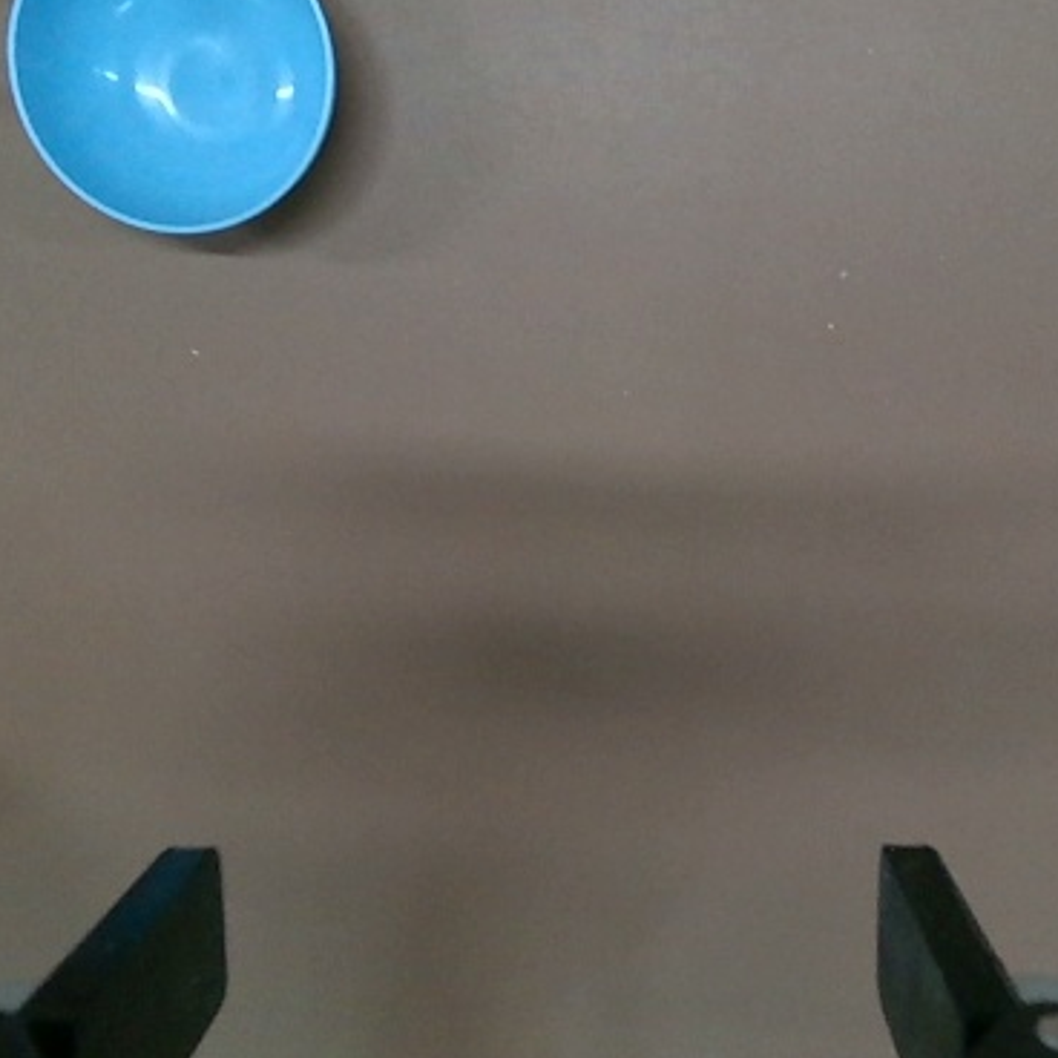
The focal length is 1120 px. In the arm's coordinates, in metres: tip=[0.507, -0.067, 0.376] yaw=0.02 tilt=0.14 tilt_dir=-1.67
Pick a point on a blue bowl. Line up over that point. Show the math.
Blue bowl: pixel (171, 50)
Going straight down, the gripper lands at: (614, 398)
Error right in the picture ≈ -0.193 m
Error up in the picture ≈ 0.163 m
Picture right, in the arm's axes = (cos(yaw), sin(yaw)) = (cos(0.02), sin(0.02)) = (1.000, 0.020)
Picture up, in the arm's axes = (-sin(yaw), cos(yaw)) = (-0.020, 1.000)
Move = error right × picture right + error up × picture up = -0.193 × (1.000, 0.020) + 0.163 × (-0.020, 1.000) = (-0.196, 0.159) m
Target = tip + move = (0.507, -0.067) + (-0.196, 0.159) = (0.311, 0.092) m
Distance to move = √((-0.196)² + 0.159²) = 0.252 m
Lined up already (within 0.02 m)? 0.252 ≥ 0.02, so no
